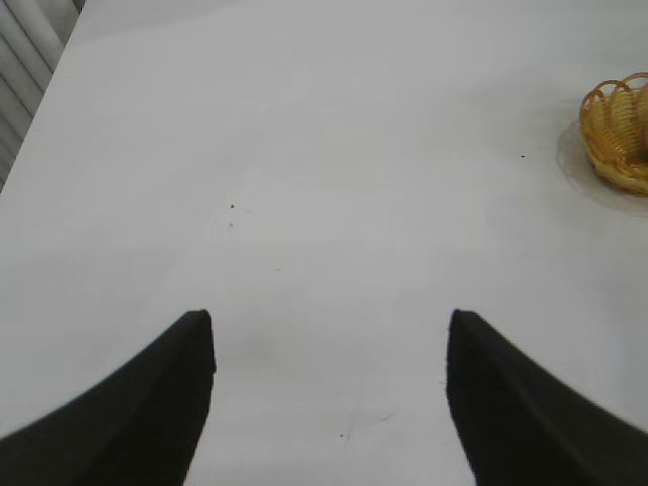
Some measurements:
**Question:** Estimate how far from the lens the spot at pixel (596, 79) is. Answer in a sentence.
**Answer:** The picture puts the spot at pixel (596, 79) at a depth of 20.4 in.

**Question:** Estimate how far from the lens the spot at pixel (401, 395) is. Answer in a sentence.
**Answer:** The depth of the spot at pixel (401, 395) is 13.6 in.

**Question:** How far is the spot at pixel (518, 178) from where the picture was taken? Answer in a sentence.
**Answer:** Relative to the camera, the spot at pixel (518, 178) sits at a depth of 17.6 in.

